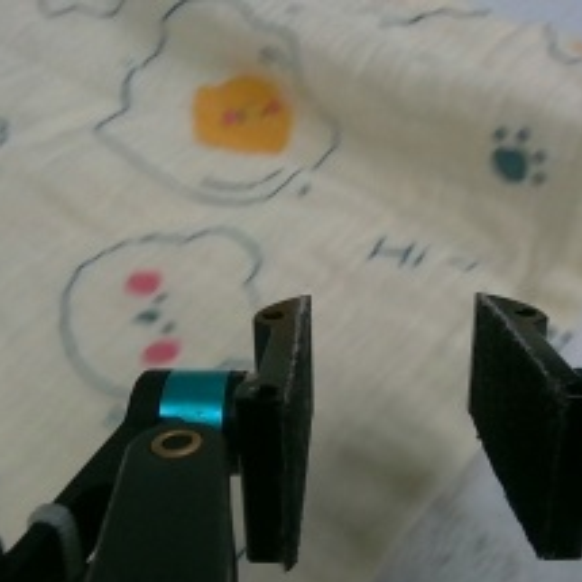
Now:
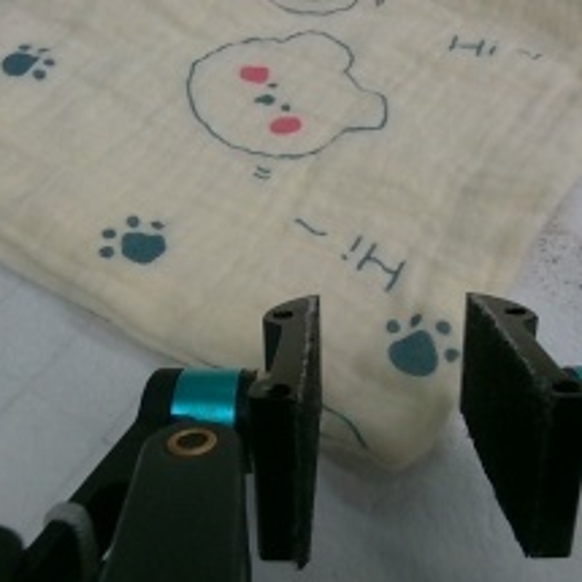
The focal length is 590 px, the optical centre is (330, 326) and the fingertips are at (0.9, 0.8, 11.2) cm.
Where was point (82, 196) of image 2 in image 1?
out of view
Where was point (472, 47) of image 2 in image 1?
[397, 254]
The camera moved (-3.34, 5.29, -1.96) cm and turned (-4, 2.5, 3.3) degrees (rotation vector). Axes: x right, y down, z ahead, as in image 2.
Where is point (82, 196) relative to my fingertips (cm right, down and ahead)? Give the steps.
In image 1: out of view, so can't triangulate
Depth ≈ 14.0 cm
Right of the camera = (x - centre x) * depth / focal length = (82 - 330) * 14.0 / 590 = -5.9 cm
Down from the camera = (y - centre y) * depth / focal length = (196 - 326) * 14.0 / 590 = -3.1 cm
From the fingertips = (right, down, depth) - fingertips = (-5.9, -3.1, 14.0) - (0.9, 0.8, 11.2) = (-6.8, -3.9, 2.8) cm
Between the fingers? no
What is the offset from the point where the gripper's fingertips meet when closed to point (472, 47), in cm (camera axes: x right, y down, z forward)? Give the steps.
In image 1: (397, 254)
Lens distortion: small
Without the rotation = (397, 254) rotated by (4, -2.5, -3.3) degrees = (366, 209)
Shift in y = 209 - 47 = 162 px
Pixels from centre = 209 - 326 = -117 px
Depth = (focal length * move down - pixels from centre * move ahead) / shift = (590 * 5.29 - (-117) * (-1.96)) / 162 = (3121.1 - 229.32) / 162 = 2891.78 / 162 = 17.9 cm
Right of the camera = (x - centre x) * depth / focal length = (472 - 330) * 17.9 / 590 = 4.3 cm
Down from the camera = (y - centre y) * depth / focal length = (47 - 326) * 17.9 / 590 = -8.5 cm
From the fingertips = (right, down, depth) - fingertips = (4.3, -8.5, 17.9) - (0.9, 0.8, 11.2) = (3.4, -9.3, 6.7) cm
Between the fingers? no
